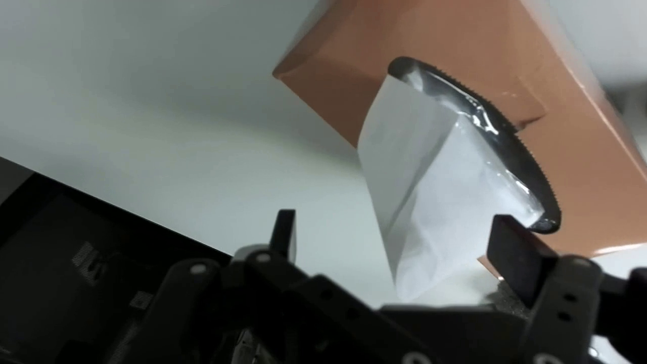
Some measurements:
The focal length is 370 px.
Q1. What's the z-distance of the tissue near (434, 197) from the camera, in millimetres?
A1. Around 183 millimetres

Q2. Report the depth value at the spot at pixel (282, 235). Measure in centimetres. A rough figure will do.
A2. Around 13 centimetres

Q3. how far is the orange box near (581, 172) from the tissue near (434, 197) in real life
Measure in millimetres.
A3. Around 90 millimetres

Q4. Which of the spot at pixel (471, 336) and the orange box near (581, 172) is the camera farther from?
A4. The orange box near (581, 172)

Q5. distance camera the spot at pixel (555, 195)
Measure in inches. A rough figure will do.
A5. Around 9 inches

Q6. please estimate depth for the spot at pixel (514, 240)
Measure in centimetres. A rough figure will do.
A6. Around 14 centimetres

